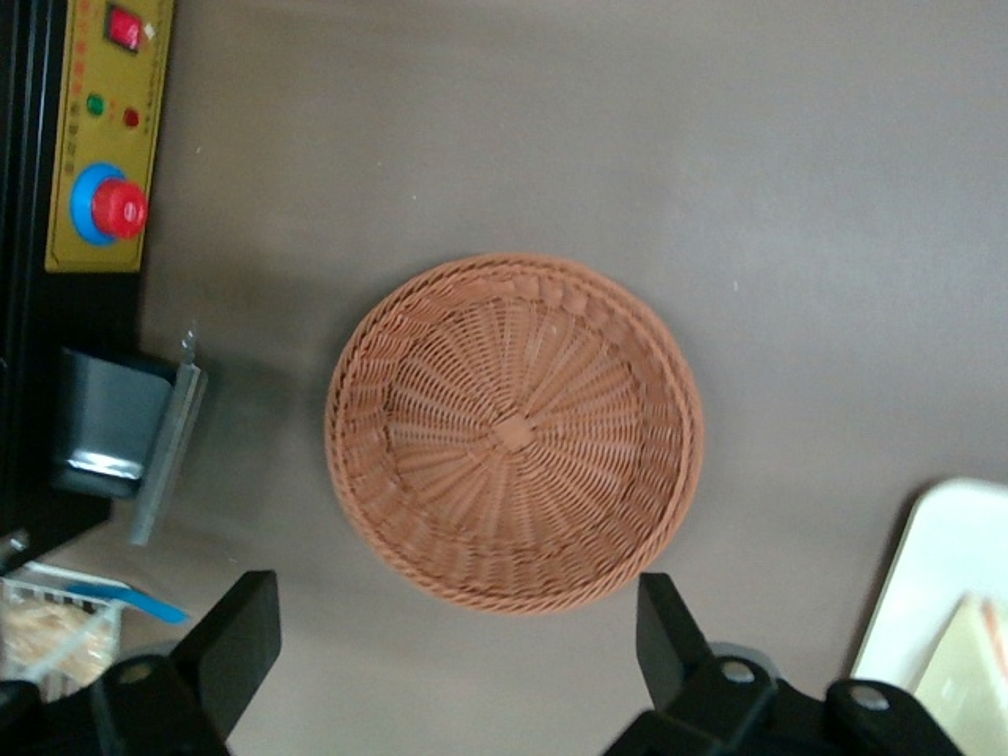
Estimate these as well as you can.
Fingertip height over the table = 14.2 inches
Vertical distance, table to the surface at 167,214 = 0.0 inches
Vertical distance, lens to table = 19.9 inches
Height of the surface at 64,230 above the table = 4.4 inches
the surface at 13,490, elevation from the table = 5.3 inches
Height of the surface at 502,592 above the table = 1.8 inches
